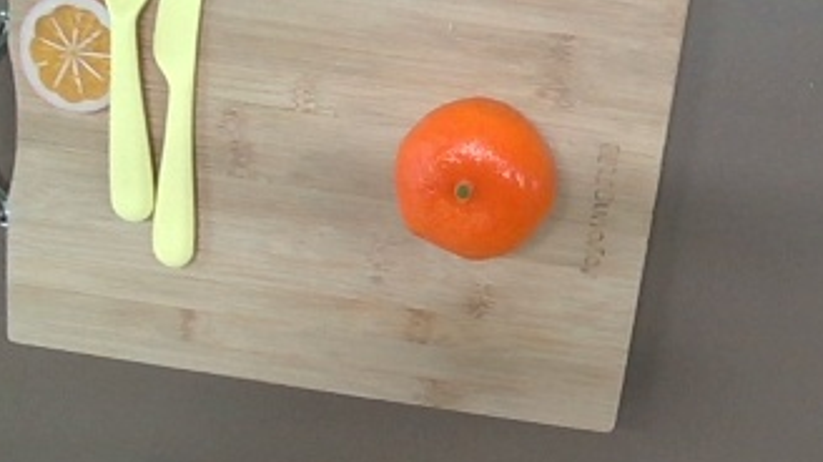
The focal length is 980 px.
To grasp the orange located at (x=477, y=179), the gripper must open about 7.2 cm.
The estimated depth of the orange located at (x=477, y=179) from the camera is 42.6 cm.
